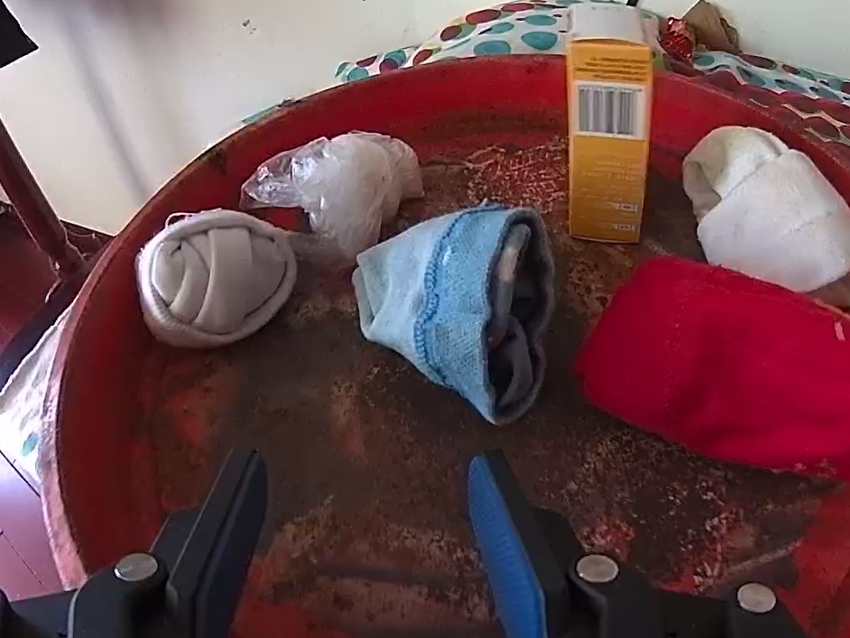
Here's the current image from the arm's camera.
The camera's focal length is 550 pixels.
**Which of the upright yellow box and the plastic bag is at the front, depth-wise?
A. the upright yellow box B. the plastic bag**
A.

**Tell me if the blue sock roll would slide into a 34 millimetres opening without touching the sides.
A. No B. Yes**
A.

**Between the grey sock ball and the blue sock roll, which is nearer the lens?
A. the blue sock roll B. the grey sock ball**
A.

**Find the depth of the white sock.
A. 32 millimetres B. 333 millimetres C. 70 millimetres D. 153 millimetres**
D.

